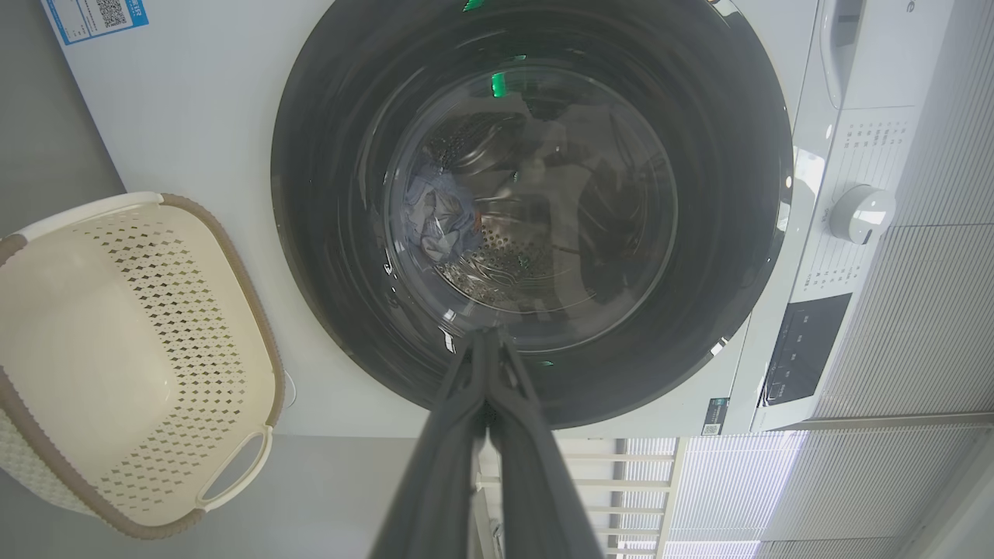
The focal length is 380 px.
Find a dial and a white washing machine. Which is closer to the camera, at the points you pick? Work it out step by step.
Dial: pixel (860, 218), depth ≈ 34.4 cm
White washing machine: pixel (523, 165), depth ≈ 39.3 cm
Depths: 34.4 < 39.3
Answer: dial
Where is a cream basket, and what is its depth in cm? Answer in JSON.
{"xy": [143, 371], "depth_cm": 44.4}
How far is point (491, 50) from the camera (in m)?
0.314
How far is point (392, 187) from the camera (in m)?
0.392
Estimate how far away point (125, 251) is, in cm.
40.3
